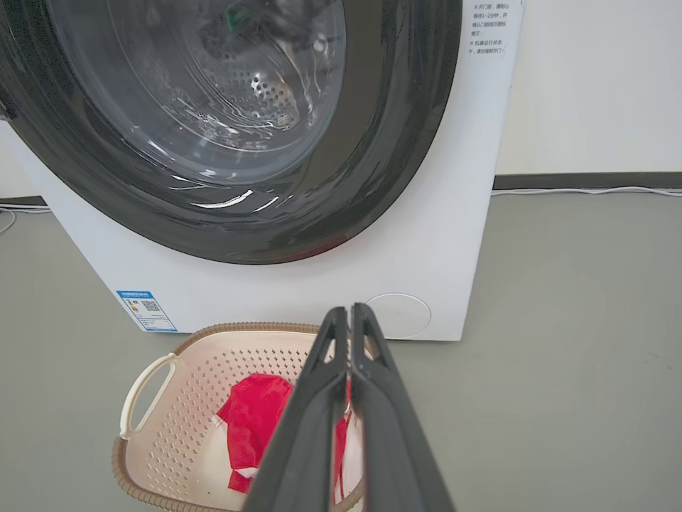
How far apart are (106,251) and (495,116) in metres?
0.611

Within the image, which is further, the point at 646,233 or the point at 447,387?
the point at 646,233

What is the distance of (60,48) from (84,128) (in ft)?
0.291

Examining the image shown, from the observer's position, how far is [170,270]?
588 millimetres

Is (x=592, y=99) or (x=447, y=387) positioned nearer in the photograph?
(x=447, y=387)

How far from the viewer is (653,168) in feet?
3.040

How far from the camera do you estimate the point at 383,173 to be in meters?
0.401

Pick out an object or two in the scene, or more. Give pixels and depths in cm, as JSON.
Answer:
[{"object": "basket", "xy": [195, 398], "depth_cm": 50.8}]

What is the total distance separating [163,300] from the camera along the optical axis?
63.7cm

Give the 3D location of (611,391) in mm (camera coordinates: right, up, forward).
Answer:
(431, -215, 524)

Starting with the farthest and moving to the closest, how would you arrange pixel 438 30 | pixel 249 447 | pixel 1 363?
pixel 1 363, pixel 249 447, pixel 438 30

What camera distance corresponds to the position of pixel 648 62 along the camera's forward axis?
2.570ft

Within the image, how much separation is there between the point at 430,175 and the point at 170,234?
0.367 metres

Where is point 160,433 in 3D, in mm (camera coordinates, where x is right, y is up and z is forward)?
(-237, -233, 438)

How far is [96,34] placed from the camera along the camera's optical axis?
1.301 ft

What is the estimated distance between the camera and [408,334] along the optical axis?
2.042 ft

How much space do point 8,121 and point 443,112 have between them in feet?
1.680

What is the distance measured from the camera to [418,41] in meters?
0.323
